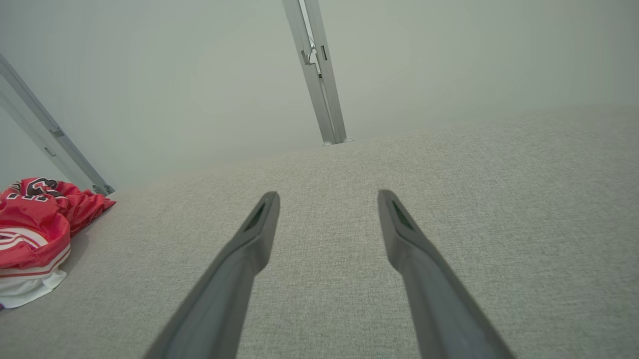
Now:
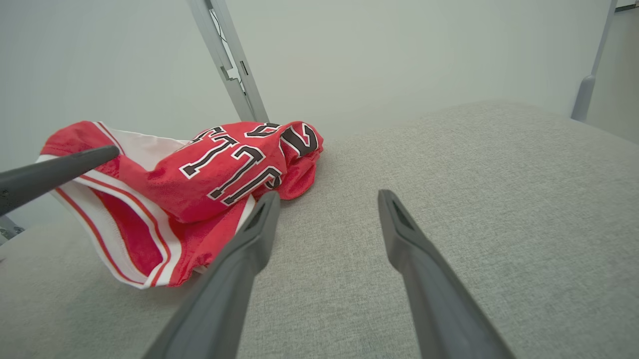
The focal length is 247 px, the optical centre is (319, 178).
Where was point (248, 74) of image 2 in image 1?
[327, 59]
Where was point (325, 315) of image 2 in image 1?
hidden
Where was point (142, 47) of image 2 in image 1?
[230, 29]
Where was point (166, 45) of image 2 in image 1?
[253, 27]
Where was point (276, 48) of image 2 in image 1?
[359, 33]
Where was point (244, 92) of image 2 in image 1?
[320, 78]
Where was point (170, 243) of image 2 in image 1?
hidden
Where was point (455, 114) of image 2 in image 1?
[569, 117]
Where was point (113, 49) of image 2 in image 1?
[204, 29]
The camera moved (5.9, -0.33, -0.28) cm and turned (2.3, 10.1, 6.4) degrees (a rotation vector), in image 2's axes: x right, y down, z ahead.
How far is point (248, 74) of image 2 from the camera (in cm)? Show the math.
In image 1: (327, 59)
Lens distortion: small
Corrected for the turn = (327, 59) rotated by (-2.3, -10.1, -6.4) degrees = (271, 72)
Disparity in x = 271 - 248 = 23 px
Pixels from centre = 271 - 319 = -48 px
Depth = (focal length * move right - pixels from centre * move ahead) / disparity = (247 * 5.9 - (-48) * (-0.28)) / 23 = (1457.3 - 13.44) / 23 = 1443.86 / 23 = 62.8 cm
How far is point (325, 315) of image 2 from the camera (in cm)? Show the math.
In image 1: hidden, so can't triangulate
Estimated depth: about 18.0 cm
